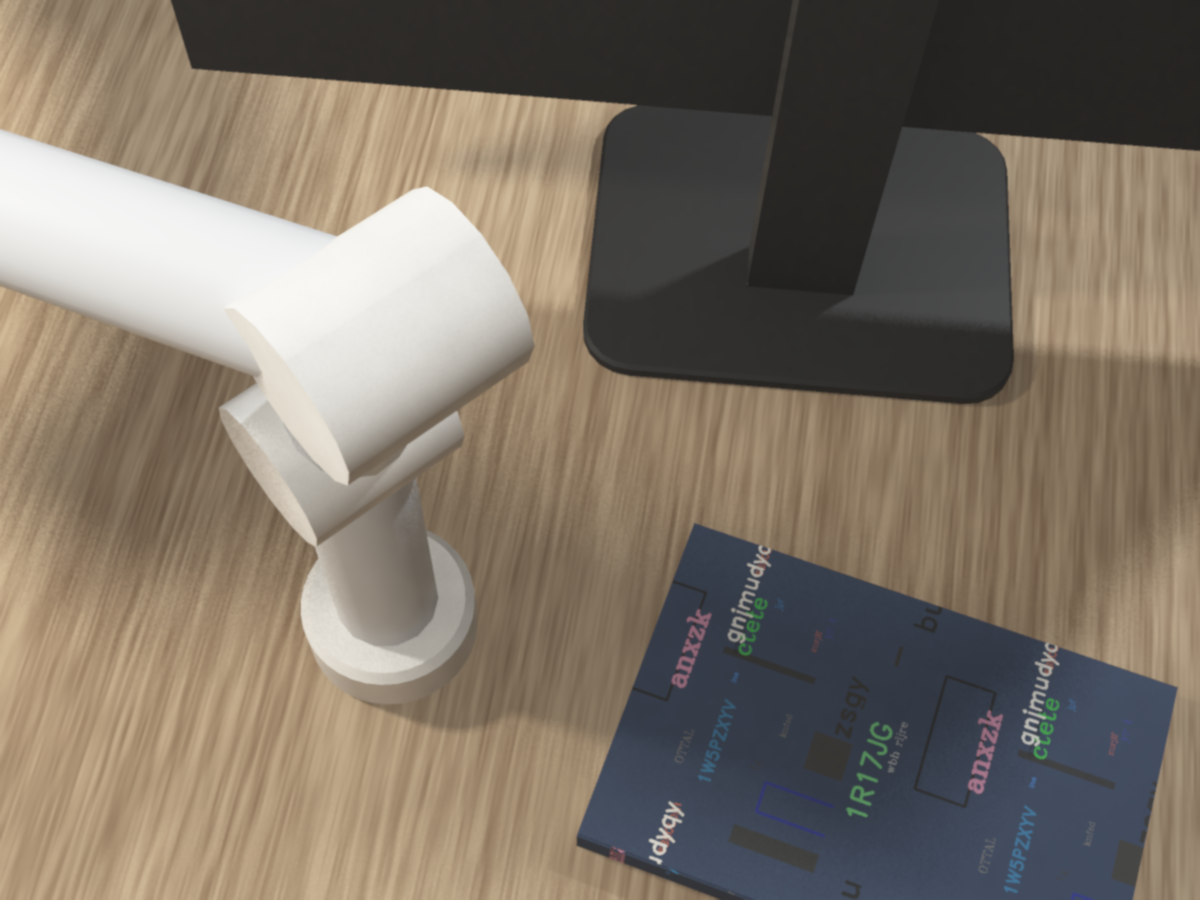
(1) Estimate the camera's range to the monitor near (823, 161).
Solution: 74.2cm
(2) distance the book near (870, 746) and the spot at (798, 60)
Solution: 30.0cm
(3) Work out how far the monitor near (823, 161) is from the spot at (890, 558).
Solution: 19.2cm
(4) Is the book near (870, 746) more in the foreground than the spot at (154, 319)? Return a boolean.
Solution: False
(5) Camera distance of the spot at (1170, 91)?
Solution: 71.9cm
